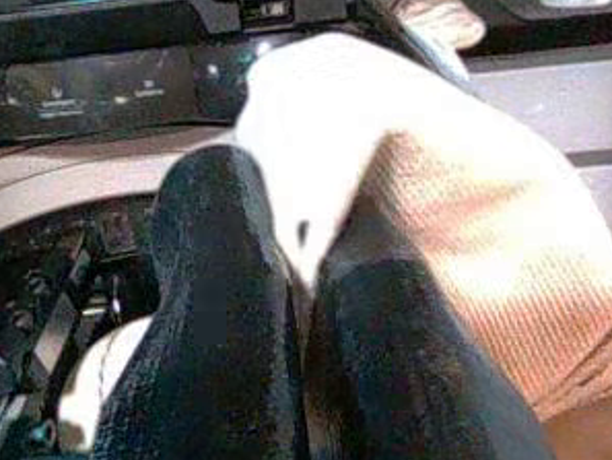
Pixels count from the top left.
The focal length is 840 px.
Depth estimate for point <205, 392>, please. Give it in inches.
2.4 in.
Seen from the camera, which is farther off, point <54, 293> or point <479, 155>?
Point <54, 293>.
Identify the one closer to the camera: point <268, 126> or point <505, 415>.
Point <505, 415>.
What's the z-distance of point <454, 242> from the camera? Give it in inches.
3.8 in.
Tell me the distance from the viewpoint to point <318, 353>. Give it in inches.
2.9 in.
Based on this photo, what's the distance between point <205, 392> and point <318, 353>? Give it in inches.
0.6 in.
